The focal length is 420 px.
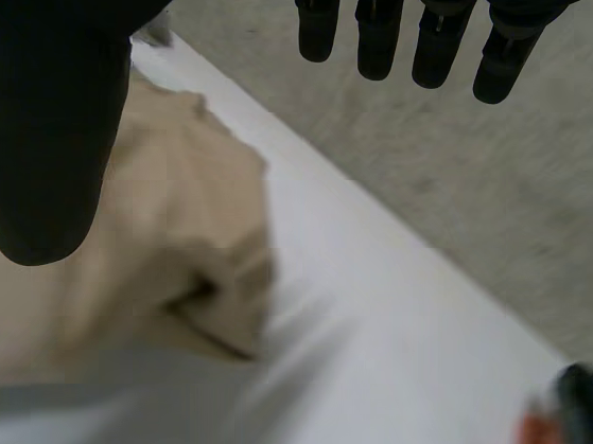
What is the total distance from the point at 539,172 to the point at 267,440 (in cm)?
56.7

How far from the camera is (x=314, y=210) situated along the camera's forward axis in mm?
512

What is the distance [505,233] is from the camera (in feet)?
2.102

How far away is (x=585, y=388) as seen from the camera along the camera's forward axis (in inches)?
13.61

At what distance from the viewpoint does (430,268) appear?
597mm

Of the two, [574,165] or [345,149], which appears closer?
[574,165]

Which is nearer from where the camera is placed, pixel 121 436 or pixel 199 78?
pixel 121 436

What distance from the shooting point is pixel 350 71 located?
71.1cm

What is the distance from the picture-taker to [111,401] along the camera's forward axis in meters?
0.192

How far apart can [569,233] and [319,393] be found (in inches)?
20.24

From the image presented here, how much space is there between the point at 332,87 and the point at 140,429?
647 millimetres

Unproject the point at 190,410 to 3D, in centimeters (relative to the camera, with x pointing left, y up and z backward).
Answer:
(5.4, -9.6, -21.1)

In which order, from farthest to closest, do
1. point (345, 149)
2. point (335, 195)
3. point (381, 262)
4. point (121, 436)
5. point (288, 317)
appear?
point (345, 149) → point (335, 195) → point (381, 262) → point (288, 317) → point (121, 436)

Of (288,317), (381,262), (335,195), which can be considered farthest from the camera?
(335,195)

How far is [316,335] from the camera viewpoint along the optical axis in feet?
1.039

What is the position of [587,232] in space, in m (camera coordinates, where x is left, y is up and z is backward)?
(-0.417, -0.015, -0.591)

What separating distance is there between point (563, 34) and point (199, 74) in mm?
554

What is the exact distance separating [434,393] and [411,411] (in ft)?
0.150

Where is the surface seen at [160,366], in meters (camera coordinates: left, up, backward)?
(0.072, -0.077, -0.221)

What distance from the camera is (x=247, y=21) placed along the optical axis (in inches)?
30.87

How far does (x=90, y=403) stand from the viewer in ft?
0.612

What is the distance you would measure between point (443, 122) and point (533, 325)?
34.8 cm

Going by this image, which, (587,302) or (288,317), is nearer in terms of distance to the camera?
(288,317)
